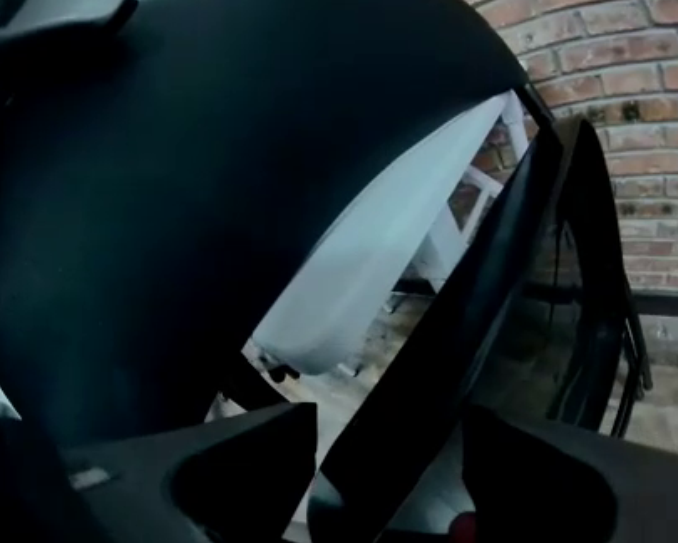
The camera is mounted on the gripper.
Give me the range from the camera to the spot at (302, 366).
3.5 in
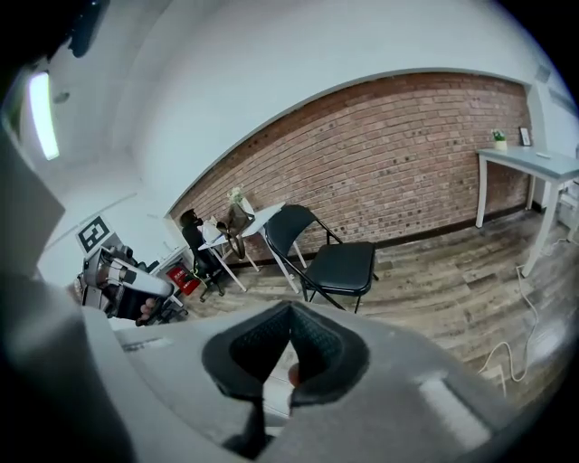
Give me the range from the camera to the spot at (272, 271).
65.9 in
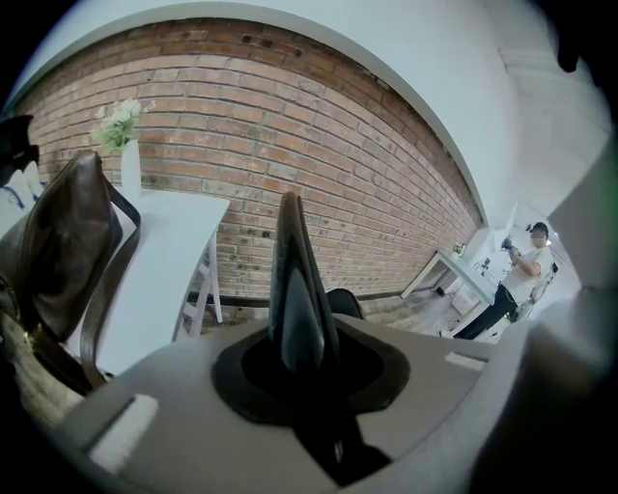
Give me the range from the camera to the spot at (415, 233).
39.5 in
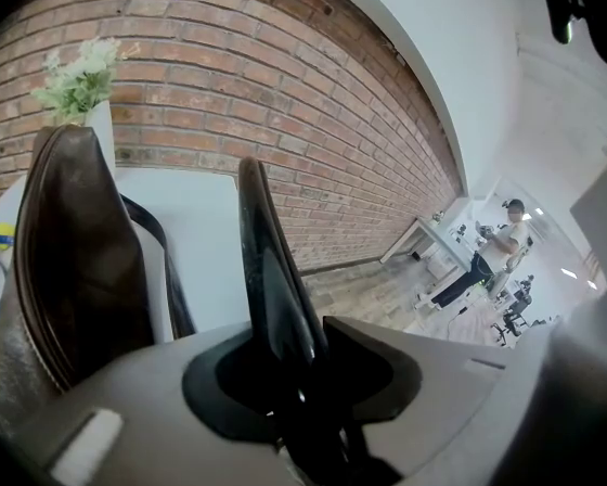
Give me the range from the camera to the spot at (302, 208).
30.9 in
